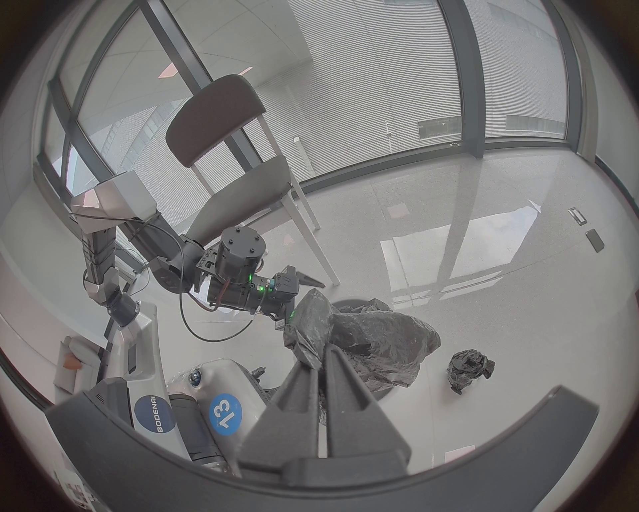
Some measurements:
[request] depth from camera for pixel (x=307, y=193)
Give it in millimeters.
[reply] 1221
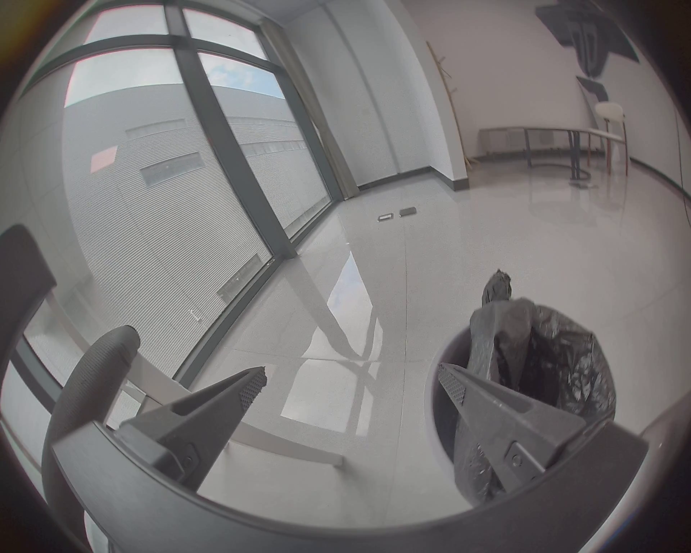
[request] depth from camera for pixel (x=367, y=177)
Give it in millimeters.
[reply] 2442
